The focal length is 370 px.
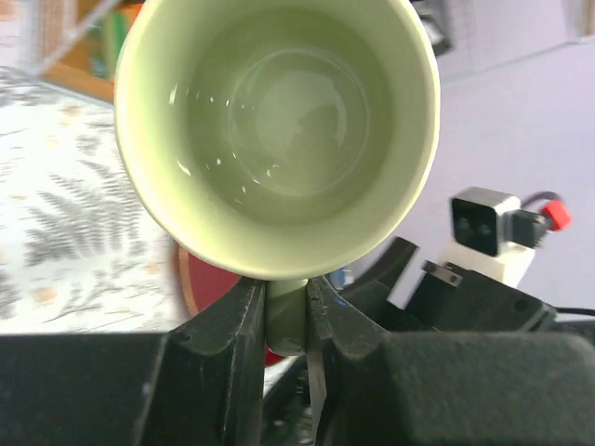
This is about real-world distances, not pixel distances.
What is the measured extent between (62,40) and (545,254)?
2.350 feet

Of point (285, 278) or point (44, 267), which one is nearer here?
point (285, 278)

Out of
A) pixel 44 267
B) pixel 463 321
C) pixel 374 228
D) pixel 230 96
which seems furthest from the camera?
pixel 44 267

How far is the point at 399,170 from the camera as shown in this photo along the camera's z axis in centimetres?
11.1

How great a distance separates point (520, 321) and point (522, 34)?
50.2cm

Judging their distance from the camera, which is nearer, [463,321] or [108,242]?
[463,321]

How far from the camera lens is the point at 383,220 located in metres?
0.105

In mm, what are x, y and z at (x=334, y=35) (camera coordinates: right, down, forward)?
(15, -64, 122)

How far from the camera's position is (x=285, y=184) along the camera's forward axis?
0.143 metres

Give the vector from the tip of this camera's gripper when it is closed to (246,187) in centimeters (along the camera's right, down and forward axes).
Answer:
(-1.5, -3.3, -1.0)

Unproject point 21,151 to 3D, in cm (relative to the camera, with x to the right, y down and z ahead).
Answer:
(-23.8, -6.6, 32.0)

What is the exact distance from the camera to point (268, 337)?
122mm

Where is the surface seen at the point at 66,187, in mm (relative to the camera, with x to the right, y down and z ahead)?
(-214, -37, 346)

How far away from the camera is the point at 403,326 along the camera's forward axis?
273mm

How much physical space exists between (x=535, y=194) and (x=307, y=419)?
0.521 metres

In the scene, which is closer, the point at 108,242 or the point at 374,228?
the point at 374,228

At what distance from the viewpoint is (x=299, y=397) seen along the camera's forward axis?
0.594 metres

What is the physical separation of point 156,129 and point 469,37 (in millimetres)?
608

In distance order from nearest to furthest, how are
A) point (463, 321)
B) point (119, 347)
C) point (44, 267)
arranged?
point (119, 347), point (463, 321), point (44, 267)

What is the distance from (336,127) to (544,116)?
0.553 meters

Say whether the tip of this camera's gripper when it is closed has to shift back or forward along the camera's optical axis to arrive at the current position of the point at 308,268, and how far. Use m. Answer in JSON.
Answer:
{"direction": "back", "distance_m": 0.043}

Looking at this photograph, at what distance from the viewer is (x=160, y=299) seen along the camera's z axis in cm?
41.4

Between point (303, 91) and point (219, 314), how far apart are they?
0.090 m

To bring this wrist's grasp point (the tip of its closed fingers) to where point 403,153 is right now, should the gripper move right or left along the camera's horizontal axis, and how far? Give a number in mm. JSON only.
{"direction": "right", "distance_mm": 36}

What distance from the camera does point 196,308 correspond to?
1.425 feet

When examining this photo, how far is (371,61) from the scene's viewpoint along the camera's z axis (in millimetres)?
121

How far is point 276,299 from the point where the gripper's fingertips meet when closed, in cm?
3.1
